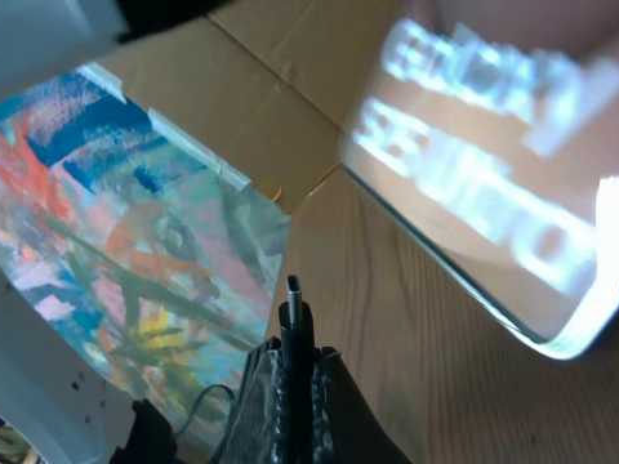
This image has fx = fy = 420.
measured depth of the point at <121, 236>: 39.0 in.
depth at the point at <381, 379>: 14.7 in.
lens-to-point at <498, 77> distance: 2.8 in.
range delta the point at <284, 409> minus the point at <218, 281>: -38.5 in.
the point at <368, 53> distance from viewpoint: 26.3 in.
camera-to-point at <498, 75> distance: 2.8 in.
